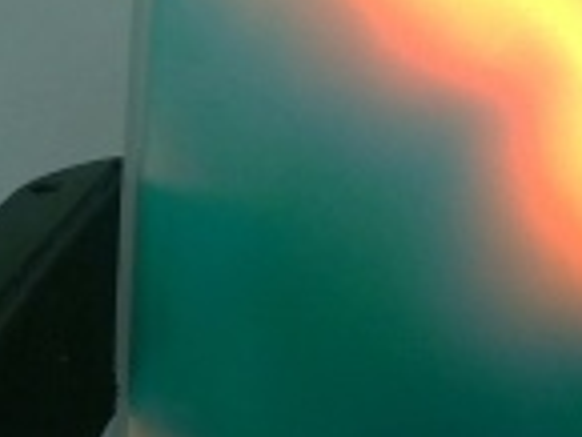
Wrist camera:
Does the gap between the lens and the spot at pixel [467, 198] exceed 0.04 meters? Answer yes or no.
Yes

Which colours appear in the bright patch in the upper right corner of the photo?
The bright patch is yellow with an orange-pink border.

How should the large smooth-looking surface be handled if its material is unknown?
Touch it gently at first and avoid pressing hard or scraping it.

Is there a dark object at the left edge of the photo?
Yes, there is.

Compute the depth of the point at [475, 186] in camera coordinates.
Somewhere near 0.079 meters.

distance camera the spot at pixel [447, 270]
About 0.080 meters from the camera.

